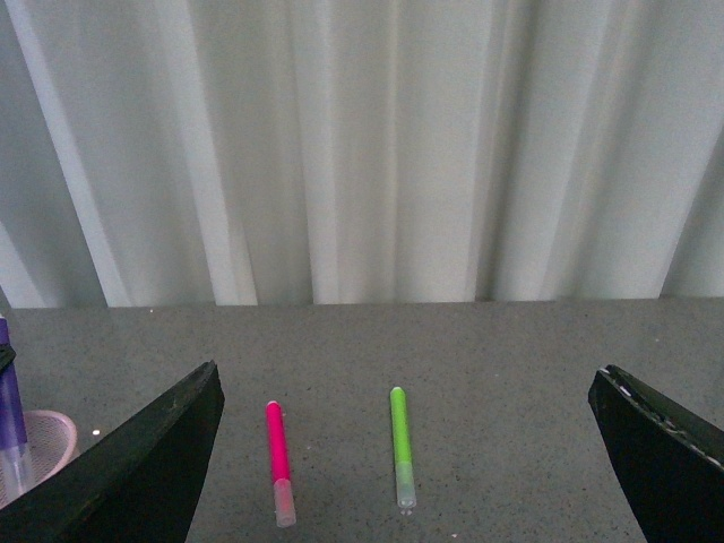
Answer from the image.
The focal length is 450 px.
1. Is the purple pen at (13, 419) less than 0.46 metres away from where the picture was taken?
Yes
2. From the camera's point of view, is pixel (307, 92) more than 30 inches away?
No
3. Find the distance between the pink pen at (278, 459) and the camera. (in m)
0.404 metres
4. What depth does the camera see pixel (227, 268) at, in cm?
62.7 centimetres
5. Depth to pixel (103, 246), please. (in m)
0.599 metres
